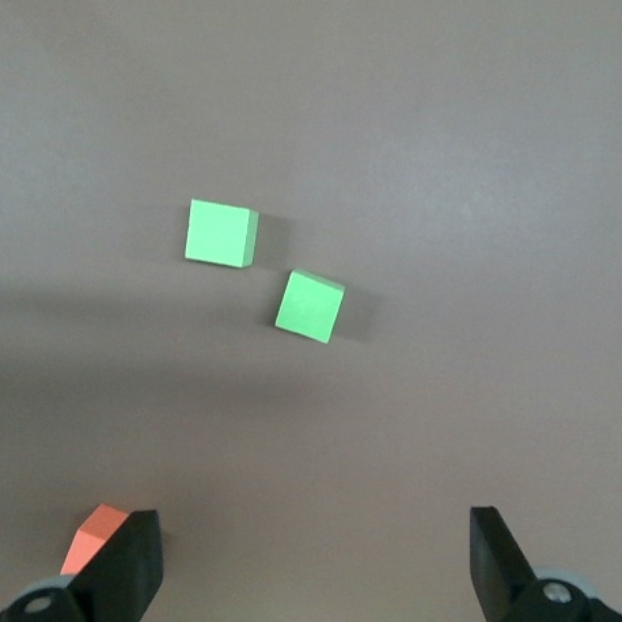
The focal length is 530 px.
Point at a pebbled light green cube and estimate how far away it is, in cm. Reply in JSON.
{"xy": [223, 230], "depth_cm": 54.1}
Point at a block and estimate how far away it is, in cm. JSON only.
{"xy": [106, 519], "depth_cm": 62.8}
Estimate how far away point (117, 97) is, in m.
0.575
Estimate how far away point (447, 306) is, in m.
0.609
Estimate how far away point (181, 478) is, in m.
0.651
